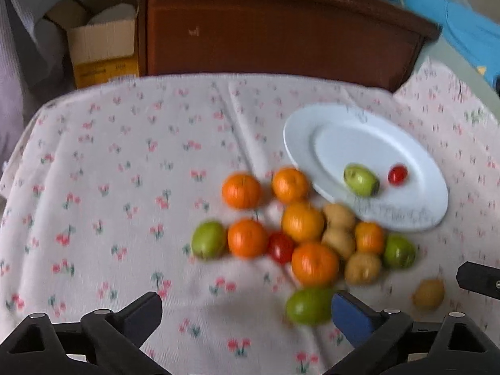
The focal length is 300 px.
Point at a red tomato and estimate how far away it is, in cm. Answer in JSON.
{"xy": [280, 247], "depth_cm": 21.1}
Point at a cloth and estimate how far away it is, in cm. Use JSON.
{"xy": [107, 187], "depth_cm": 23.8}
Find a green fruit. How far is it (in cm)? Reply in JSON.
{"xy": [360, 180], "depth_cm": 25.4}
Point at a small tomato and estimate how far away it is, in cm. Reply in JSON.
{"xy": [396, 175], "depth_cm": 28.4}
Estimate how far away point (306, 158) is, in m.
0.283
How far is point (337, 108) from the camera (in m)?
0.357
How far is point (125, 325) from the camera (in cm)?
9.9
